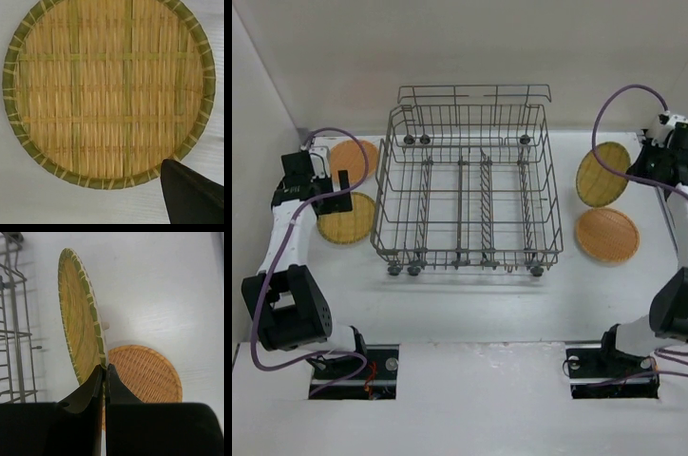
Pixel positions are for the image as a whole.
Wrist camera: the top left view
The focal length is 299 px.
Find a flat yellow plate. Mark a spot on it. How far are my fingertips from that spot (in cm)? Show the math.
Where the fingertips would meet: pixel (76, 166), depth ≈ 14.9 cm
Flat yellow plate: pixel (106, 79), depth ≈ 26.0 cm
Forward = object depth - fingertip depth = 26.0 - 14.9 = 11.1 cm
Right of the fingertips ≈ 2.2 cm
Down from the fingertips ≈ -6.3 cm
Distance = sqrt(forward^2 + right^2 + down^2) = sqrt(11.1^2 + 2.2^2 + (-6.3)^2) = 13.0 cm
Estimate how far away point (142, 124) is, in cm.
26.3
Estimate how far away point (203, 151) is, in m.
0.28
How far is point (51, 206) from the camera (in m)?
0.29
